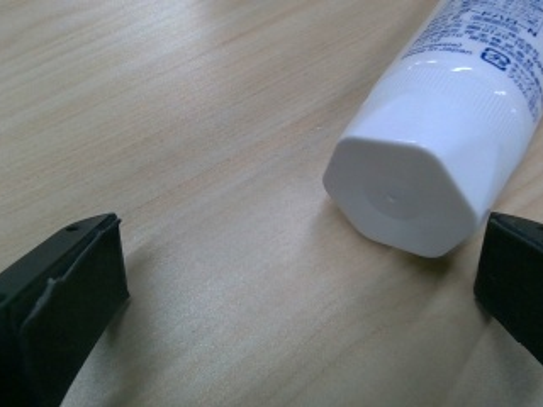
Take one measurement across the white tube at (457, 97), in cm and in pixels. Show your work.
Physical span ≈ 3.6 cm
Edges: (395, 59), (528, 141)
Apparent span = sqrt((528 - 395)^2 + (141 - 59)^2) = 156 px
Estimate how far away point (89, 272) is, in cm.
7.2
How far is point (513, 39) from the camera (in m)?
0.088
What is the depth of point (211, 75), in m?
0.136
